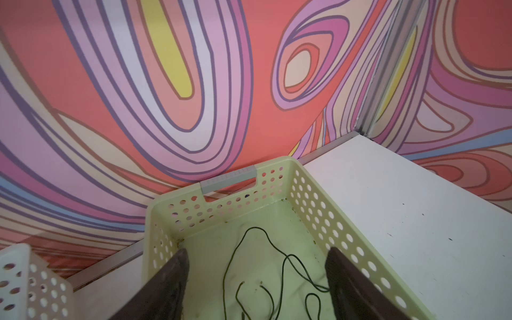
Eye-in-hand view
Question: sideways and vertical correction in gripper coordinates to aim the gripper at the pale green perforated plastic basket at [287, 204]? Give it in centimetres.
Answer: right: 5.4 centimetres, down: 12.3 centimetres

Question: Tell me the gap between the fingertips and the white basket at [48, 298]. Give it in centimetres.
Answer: roughly 23.6 centimetres

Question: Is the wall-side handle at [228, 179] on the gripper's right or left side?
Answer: left

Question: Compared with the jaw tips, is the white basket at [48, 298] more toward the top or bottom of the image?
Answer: bottom

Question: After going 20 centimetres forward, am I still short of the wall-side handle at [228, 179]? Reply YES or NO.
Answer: NO

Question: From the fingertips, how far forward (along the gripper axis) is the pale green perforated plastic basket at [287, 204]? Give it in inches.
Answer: roughly 7.2 inches

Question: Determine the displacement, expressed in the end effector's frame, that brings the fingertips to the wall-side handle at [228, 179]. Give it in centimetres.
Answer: left: 3.8 centimetres, down: 5.0 centimetres, forward: 15.0 centimetres

